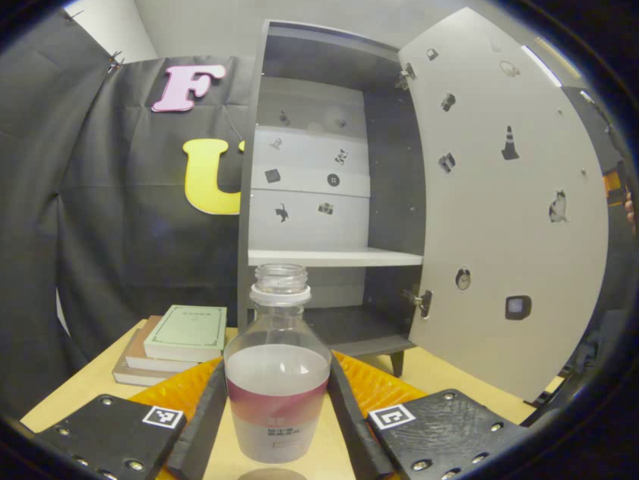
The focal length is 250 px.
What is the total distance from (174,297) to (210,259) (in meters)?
0.21

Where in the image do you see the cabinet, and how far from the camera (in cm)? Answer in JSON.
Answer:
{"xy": [324, 188], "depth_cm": 71.1}

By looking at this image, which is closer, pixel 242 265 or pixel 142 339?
pixel 242 265

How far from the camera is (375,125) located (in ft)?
2.24

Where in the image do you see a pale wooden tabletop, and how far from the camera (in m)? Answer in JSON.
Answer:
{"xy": [446, 374], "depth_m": 0.502}

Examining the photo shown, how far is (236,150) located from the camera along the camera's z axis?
81.1 centimetres

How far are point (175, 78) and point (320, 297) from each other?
121.1 centimetres

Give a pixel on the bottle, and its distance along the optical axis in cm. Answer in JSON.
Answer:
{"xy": [276, 370], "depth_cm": 10.4}

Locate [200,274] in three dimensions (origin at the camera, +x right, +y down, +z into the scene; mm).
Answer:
(-409, 142, 764)

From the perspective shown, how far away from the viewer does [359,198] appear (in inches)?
29.43

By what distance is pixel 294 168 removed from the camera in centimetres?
68.2

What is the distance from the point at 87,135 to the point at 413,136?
1204 mm

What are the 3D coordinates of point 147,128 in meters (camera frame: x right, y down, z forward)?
(-0.659, -0.515, 0.686)

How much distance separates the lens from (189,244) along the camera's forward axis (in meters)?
0.75

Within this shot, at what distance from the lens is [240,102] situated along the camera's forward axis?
83.4 cm

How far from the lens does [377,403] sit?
9.0 centimetres

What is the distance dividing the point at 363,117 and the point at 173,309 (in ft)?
3.13

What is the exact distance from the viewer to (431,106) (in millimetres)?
421

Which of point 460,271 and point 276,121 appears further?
point 276,121
